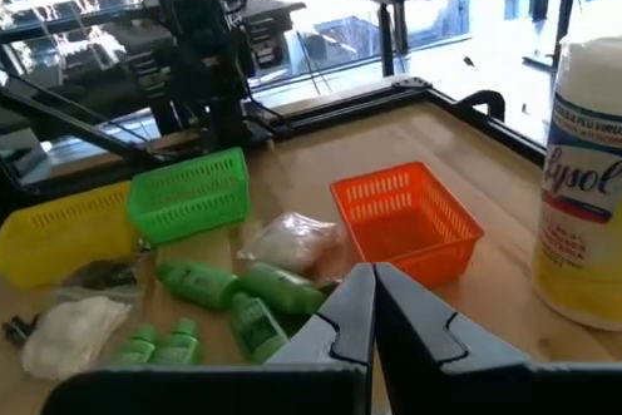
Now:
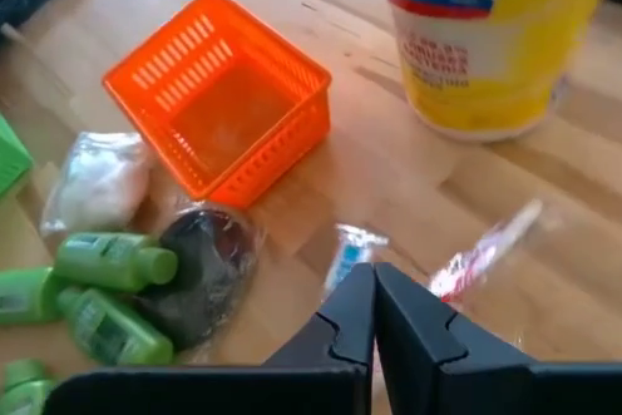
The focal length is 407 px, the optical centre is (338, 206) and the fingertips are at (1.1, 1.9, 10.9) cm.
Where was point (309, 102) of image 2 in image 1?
[462, 242]
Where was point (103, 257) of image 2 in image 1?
[279, 281]
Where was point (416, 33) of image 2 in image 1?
[554, 222]
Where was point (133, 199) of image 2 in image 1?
[310, 259]
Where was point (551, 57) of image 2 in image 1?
out of view
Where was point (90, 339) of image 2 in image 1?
[246, 326]
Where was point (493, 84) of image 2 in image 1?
[602, 274]
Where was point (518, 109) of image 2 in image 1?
[619, 305]
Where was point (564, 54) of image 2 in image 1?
out of view
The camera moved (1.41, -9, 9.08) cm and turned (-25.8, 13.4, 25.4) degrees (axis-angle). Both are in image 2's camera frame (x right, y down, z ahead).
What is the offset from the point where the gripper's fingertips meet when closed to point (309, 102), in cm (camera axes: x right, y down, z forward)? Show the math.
In image 1: (462, 242)
Lens distortion: small
Without the rotation = (462, 242) rotated by (25.8, -13.4, -25.4) degrees = (332, 20)
Shift in y = 20 − 102 = -82 px
Pixels from centre = 20 − 206 = -186 px
Depth = (focal length × move down − pixels from centre × move ahead) ÷ shift = (407 × (-9) − (-186) × 9.08) ÷ (-82) = (-3663 − (-1688.88)) ÷ (-82) = -1974.12 ÷ (-82) = 24.1 cm
Right of the camera = (x − centre x) × depth ÷ focal length = (309 − 338) × 24.1 ÷ 407 = -1.7 cm
Down from the camera = (y − centre y) × depth ÷ focal length = (102 − 206) × 24.1 ÷ 407 = -6.2 cm
From the fingertips = (right, down, depth) − fingertips = (-1.7, -6.2, 24.1) − (1.1, 1.9, 10.9) = (-2.8, -8.1, 13.2) cm
Is that point where the fingertips would close? no
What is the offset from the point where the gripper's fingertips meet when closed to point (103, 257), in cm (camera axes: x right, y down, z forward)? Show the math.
In image 1: (279, 281)
Lens distortion: small
Without the rotation = (279, 281) rotated by (25.8, -13.4, -25.4) degrees = (177, 141)
Shift in y = 141 − 257 = -116 px
Pixels from centre = 141 − 206 = -65 px
Depth = (focal length × move down − pixels from centre × move ahead) ÷ shift = (407 × (-9) − (-65) × 9.08) ÷ (-116) = (-3663 − (-590.2)) ÷ (-116) = -3072.8 ÷ (-116) = 26.5 cm
Right of the camera ≈ -15.5 cm
Down from the camera ≈ 3.4 cm
From the fingertips = (right, down, depth) − fingertips = (-15.5, 3.4, 26.5) − (1.1, 1.9, 10.9) = (-16.6, 1.5, 15.6) cm
Is that point where the fingertips would close? no
